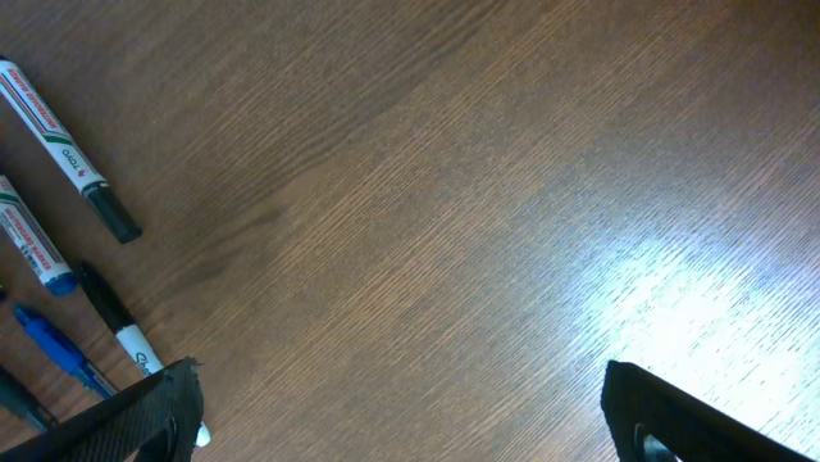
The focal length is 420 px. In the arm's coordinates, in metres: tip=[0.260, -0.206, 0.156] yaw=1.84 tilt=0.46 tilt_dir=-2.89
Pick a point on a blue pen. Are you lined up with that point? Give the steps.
Blue pen: at (55, 344)
Spot straight below the gripper: (406, 294)
Error right in the picture ≈ -0.214 m
Error up in the picture ≈ -0.030 m
Picture right, in the arm's axes = (cos(yaw), sin(yaw)) = (cos(1.84), sin(1.84)) = (-0.266, 0.964)
Picture up, in the arm's axes = (-sin(yaw), cos(yaw)) = (-0.964, -0.266)
Move = error right × picture right + error up × picture up = -0.214 × (-0.266, 0.964) + (-0.030) × (-0.964, -0.266) = (0.086, -0.198) m
Goal = tip + move = (0.260, -0.206) + (0.086, -0.198) = (0.346, -0.404) m
Length of the move = √(0.086² + (-0.198)²) = 0.216 m
Lined up (within 0.02 m)? 0.216 ≥ 0.02, so no
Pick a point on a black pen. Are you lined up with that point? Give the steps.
Black pen: at (27, 406)
Spot straight below the gripper: (406, 294)
Error right in the picture ≈ -0.234 m
Error up in the picture ≈ -0.069 m
Picture right, in the arm's axes = (cos(yaw), sin(yaw)) = (cos(1.84), sin(1.84)) = (-0.266, 0.964)
Picture up, in the arm's axes = (-sin(yaw), cos(yaw)) = (-0.964, -0.266)
Move = error right × picture right + error up × picture up = -0.234 × (-0.266, 0.964) + (-0.069) × (-0.964, -0.266) = (0.129, -0.207) m
Goal = tip + move = (0.260, -0.206) + (0.129, -0.207) = (0.389, -0.413) m
Length of the move = √(0.129² + (-0.207)²) = 0.244 m
Lined up (within 0.02 m)? 0.244 ≥ 0.02, so no
